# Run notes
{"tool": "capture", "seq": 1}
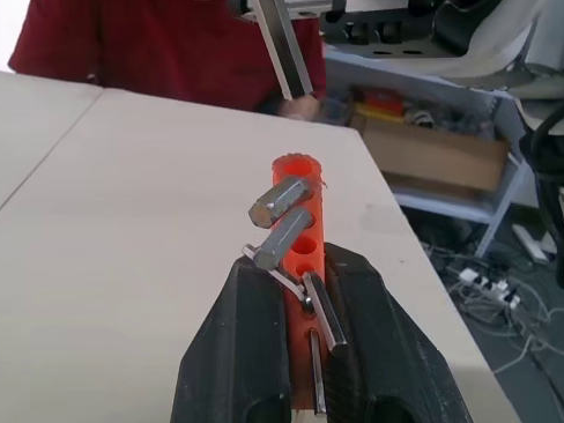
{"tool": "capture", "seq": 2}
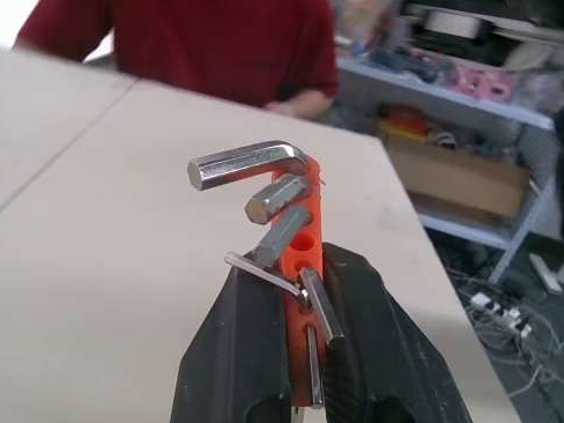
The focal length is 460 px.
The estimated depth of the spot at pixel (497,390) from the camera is 32.0 cm.
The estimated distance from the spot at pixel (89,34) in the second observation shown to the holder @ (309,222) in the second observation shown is 89.1 cm.
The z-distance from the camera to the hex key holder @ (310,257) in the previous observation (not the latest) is 8.2 cm.
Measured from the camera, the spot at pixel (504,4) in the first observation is 14.7 cm away.
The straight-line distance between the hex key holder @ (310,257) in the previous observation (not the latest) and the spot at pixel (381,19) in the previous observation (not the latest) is 9.0 cm.
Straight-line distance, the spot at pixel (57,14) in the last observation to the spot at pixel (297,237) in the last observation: 90.2 cm.
